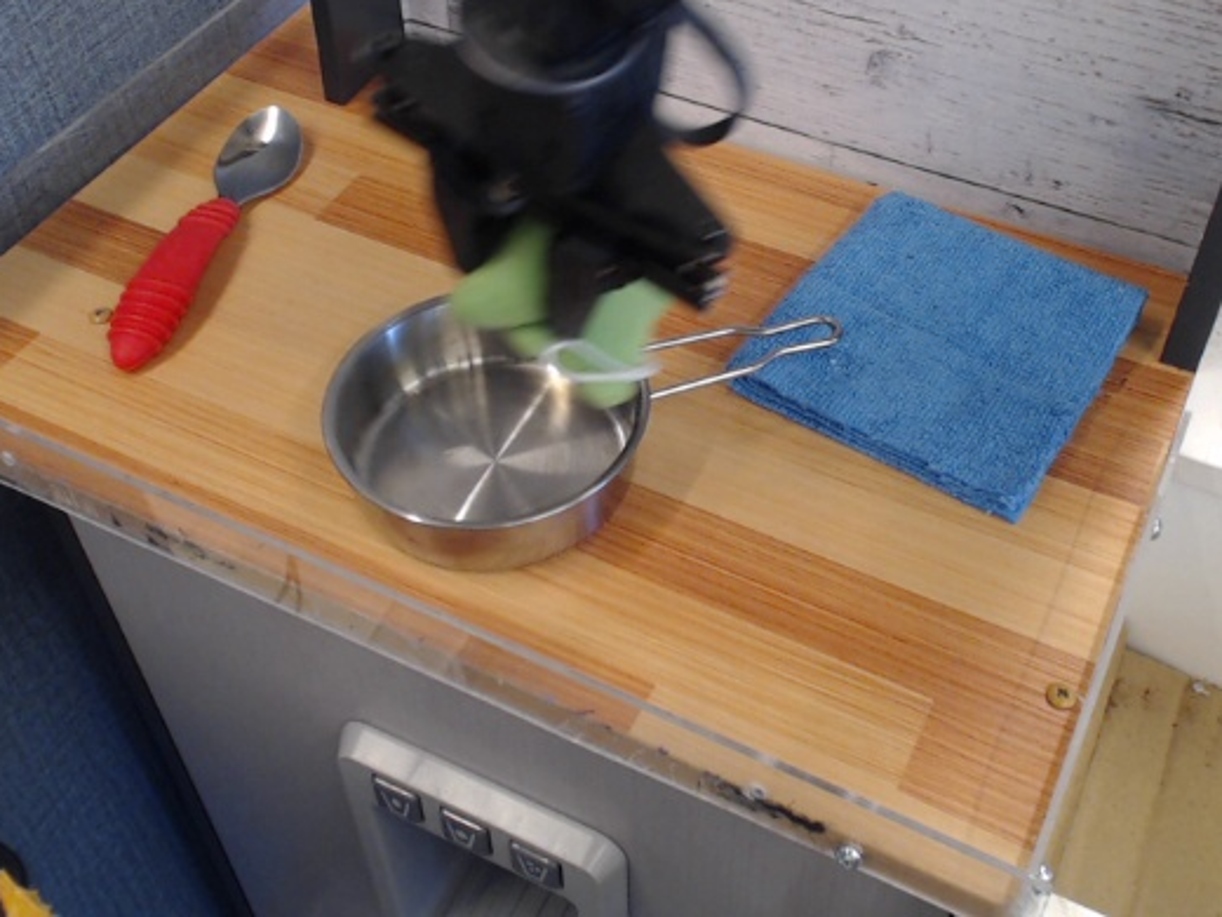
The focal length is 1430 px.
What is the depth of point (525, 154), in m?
0.339
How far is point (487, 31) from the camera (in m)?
0.305
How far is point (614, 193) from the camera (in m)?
0.343
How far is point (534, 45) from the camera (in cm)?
30.1
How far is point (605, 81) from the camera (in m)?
0.325
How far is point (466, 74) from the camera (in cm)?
35.6
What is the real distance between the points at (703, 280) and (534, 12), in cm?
8.9
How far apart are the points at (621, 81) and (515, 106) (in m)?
0.027
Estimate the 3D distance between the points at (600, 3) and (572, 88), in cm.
2.4
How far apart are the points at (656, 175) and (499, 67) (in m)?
0.058
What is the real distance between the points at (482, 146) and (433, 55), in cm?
3.1
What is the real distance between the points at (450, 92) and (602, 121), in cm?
4.2
